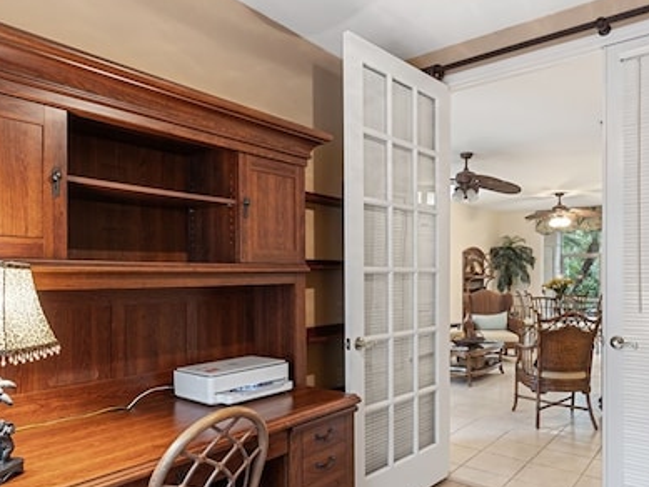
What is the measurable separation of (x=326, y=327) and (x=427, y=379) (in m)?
0.67

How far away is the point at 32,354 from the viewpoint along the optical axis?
1336 mm

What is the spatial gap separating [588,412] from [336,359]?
108 inches

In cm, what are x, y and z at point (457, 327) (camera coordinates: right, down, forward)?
(186, 118, 702)

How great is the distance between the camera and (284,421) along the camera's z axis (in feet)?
6.01

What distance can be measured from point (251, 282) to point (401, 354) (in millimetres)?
1040

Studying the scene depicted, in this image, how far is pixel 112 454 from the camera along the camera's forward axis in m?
1.49

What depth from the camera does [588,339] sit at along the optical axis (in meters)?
3.89

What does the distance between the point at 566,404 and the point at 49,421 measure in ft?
13.3

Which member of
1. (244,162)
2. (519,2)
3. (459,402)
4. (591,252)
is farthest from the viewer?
(591,252)

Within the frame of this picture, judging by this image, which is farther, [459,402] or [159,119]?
[459,402]

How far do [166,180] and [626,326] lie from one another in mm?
2257

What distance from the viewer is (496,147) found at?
5.34 m

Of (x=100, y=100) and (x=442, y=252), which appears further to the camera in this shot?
(x=442, y=252)

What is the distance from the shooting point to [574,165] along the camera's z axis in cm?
624

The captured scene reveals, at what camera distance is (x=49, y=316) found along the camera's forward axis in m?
1.85

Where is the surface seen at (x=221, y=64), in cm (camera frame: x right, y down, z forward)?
(-48, -84, 250)

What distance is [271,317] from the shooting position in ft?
7.96

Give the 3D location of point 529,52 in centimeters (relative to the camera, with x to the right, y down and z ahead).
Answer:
(113, -104, 282)

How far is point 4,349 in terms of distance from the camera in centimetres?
125

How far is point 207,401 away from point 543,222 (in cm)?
752

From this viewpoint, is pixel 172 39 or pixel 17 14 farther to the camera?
pixel 172 39

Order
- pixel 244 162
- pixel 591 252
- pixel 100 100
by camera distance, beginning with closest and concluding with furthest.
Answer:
1. pixel 100 100
2. pixel 244 162
3. pixel 591 252
